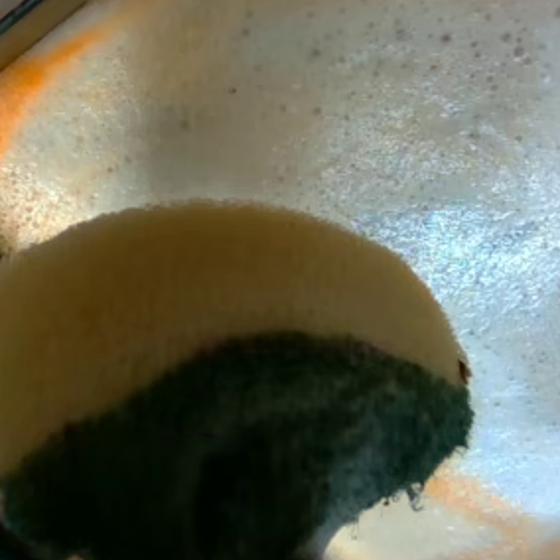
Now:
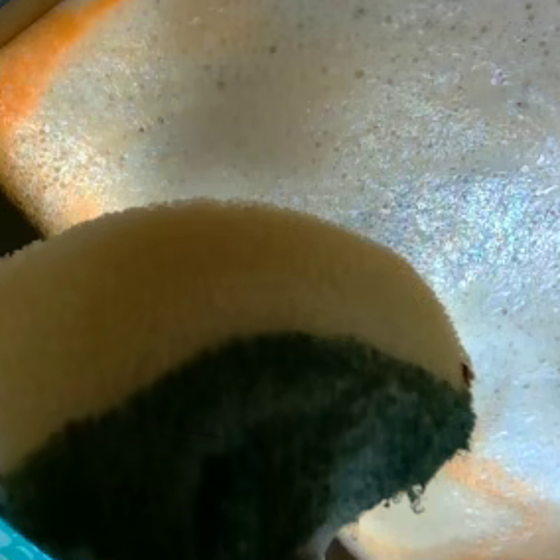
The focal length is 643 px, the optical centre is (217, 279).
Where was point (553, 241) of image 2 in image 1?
[512, 264]
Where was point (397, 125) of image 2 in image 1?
[356, 158]
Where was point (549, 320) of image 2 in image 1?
[515, 339]
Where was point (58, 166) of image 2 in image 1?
[30, 206]
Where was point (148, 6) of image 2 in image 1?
[111, 53]
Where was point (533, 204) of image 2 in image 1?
[491, 229]
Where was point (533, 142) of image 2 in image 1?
[487, 171]
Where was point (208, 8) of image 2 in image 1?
[168, 54]
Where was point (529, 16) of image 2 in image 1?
[475, 53]
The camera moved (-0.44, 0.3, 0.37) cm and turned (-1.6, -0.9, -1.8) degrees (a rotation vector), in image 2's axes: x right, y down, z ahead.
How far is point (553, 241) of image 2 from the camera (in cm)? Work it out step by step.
Same point in image 1: (512, 264)
Lens distortion: small
Without the rotation = (512, 264) rotated by (1.6, 0.9, 1.8) degrees = (525, 255)
Shift in x = 525 - 553 = -28 px
Pixels from centre = 525 - 217 = 308 px
Depth = (focal length · move right - pixels from centre · move ahead) / shift = (643 · (-0.44) - 308 · 0.37) / (-28) = (-282.92 - 113.96) / (-28) = -396.88 / (-28) = 14.2 cm
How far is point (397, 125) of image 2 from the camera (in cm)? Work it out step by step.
Same point in image 1: (356, 158)
Lens distortion: small
Without the rotation = (356, 158) rotated by (1.6, 0.9, 1.8) degrees = (371, 143)
Shift in x = 371 - 397 = -26 px
Pixels from centre = 371 - 217 = 154 px
Depth = (focal length · move right - pixels from centre · move ahead) / shift = (643 · (-0.44) - 154 · 0.37) / (-26) = (-282.92 - 56.98) / (-26) = -339.9 / (-26) = 13.1 cm
